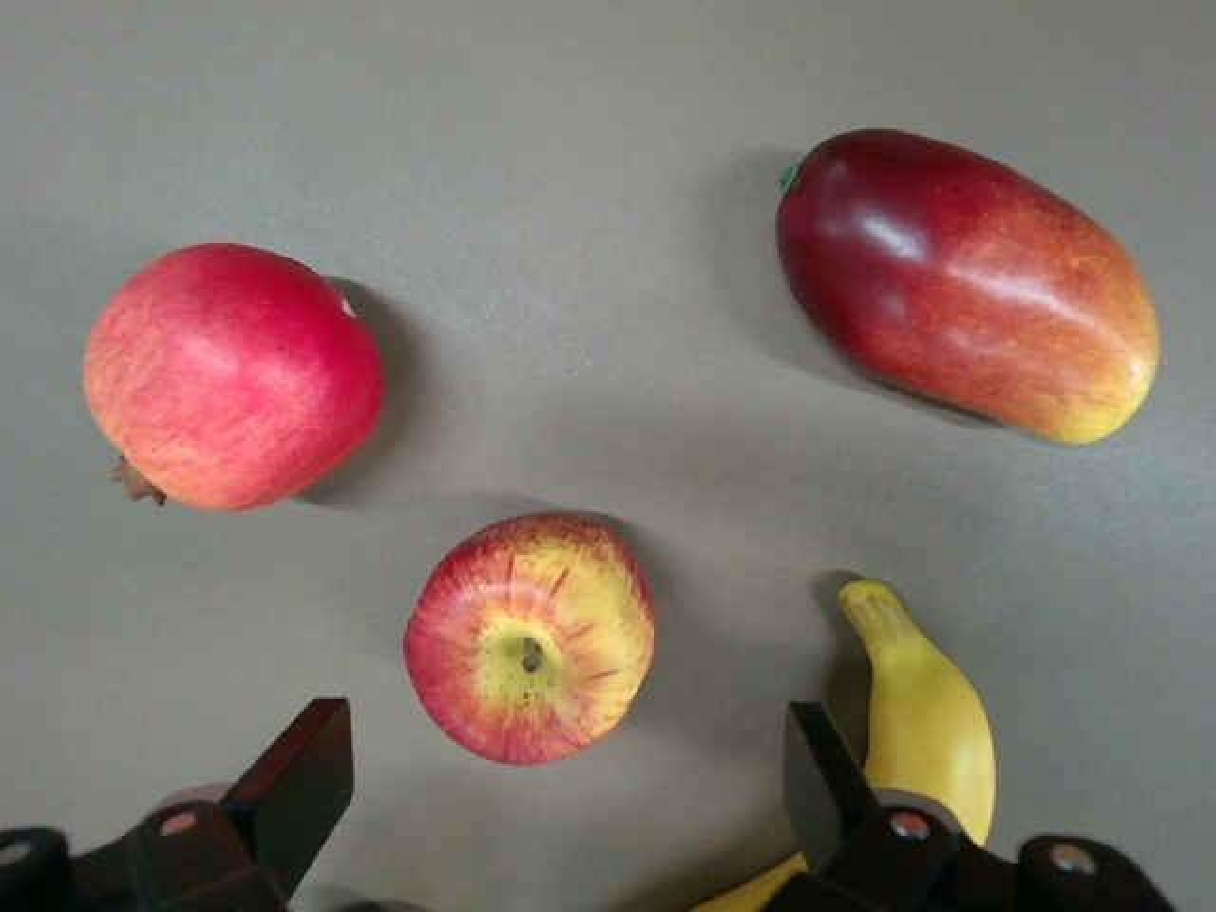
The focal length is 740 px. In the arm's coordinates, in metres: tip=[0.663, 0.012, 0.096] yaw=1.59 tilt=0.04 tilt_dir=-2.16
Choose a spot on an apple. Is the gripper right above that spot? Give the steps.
Apple: pixel (531, 637)
Where the gripper would land: (580, 684)
Error right in the picture ≈ -0.015 m
Error up in the picture ≈ 0.010 m
Picture right, in the arm's axes = (cos(yaw), sin(yaw)) = (cos(1.59), sin(1.59)) = (-0.019, 1.000)
Picture up, in the arm's axes = (-sin(yaw), cos(yaw)) = (-1.000, -0.019)
Move = error right × picture right + error up × picture up = -0.015 × (-0.019, 1.000) + 0.010 × (-1.000, -0.019) = (-0.010, -0.015) m
New position = tip + move = (0.663, 0.012) + (-0.010, -0.015) = (0.653, -0.003) m
Distance to move = √((-0.010)² + (-0.015)²) = 0.018 m
Lined up (within 0.02 m)? 0.018 < 0.02, so yes
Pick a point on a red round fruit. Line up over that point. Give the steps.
Red round fruit: pixel (232, 375)
Where the gripper would land: (580, 684)
Error right in the picture ≈ -0.087 m
Error up in the picture ≈ 0.086 m
Picture right, in the arm's axes = (cos(yaw), sin(yaw)) = (cos(1.59), sin(1.59)) = (-0.019, 1.000)
Picture up, in the arm's axes = (-sin(yaw), cos(yaw)) = (-1.000, -0.019)
Move = error right × picture right + error up × picture up = -0.087 × (-0.019, 1.000) + 0.086 × (-1.000, -0.019) = (-0.084, -0.089) m
New position = tip + move = (0.663, 0.012) + (-0.084, -0.089) = (0.579, -0.077) m
Distance to move = √((-0.084)² + (-0.089)²) = 0.122 m
Lined up to begin with (within 0.02 m)? 0.122 ≥ 0.02, so no
